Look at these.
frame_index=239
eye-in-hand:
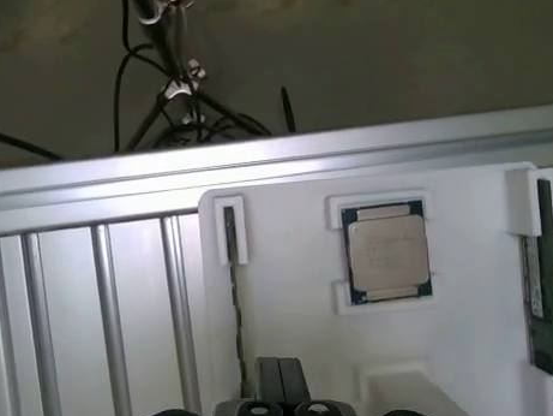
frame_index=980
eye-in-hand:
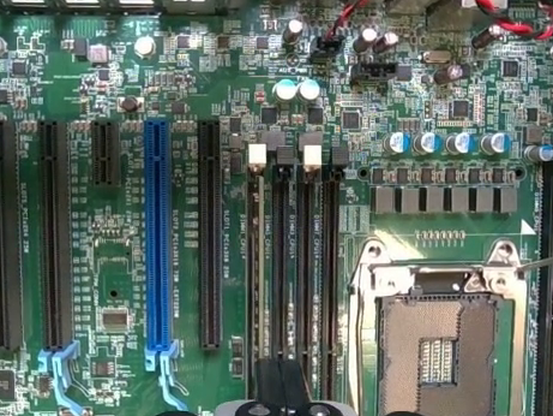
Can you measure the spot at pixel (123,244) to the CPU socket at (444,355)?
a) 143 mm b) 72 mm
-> a
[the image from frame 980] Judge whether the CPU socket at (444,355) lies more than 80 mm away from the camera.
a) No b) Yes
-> b
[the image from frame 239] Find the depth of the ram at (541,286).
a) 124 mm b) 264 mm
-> b
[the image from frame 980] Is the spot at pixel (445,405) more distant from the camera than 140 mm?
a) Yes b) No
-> a
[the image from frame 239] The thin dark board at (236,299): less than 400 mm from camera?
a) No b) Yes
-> b
